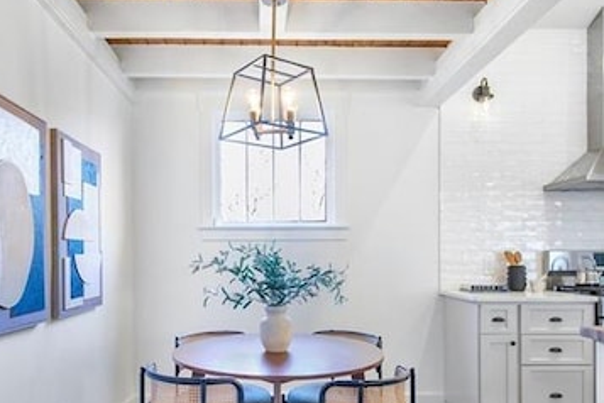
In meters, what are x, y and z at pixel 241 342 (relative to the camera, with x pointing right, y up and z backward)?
(-0.32, -0.74, -2.47)

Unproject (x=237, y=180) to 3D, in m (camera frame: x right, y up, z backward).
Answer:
(-0.52, 0.15, -3.89)

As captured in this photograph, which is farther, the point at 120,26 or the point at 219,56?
the point at 219,56

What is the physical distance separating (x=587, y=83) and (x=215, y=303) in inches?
130

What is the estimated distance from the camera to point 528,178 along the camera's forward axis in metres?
3.96

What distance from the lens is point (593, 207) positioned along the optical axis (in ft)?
13.0

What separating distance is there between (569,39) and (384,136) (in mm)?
1608

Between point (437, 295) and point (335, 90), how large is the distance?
176 cm

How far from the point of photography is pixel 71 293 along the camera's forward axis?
2.38m

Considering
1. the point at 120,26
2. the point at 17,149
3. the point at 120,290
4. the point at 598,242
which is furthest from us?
the point at 598,242

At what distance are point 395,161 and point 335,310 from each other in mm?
1234

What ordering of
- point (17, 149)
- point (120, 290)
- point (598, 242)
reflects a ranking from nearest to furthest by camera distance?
point (17, 149), point (120, 290), point (598, 242)

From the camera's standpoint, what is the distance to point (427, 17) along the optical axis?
9.58 ft

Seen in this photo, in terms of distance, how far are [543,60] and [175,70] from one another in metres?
2.80

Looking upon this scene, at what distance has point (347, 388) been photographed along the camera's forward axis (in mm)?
1790

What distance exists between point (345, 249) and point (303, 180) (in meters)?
0.64

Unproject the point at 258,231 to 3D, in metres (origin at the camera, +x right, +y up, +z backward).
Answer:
(-0.35, -0.24, -3.72)

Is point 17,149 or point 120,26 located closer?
point 17,149

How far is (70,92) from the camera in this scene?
2593 millimetres

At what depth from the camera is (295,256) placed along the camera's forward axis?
373 cm

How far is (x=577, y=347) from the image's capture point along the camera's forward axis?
10.4ft

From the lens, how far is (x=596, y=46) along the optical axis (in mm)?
3983
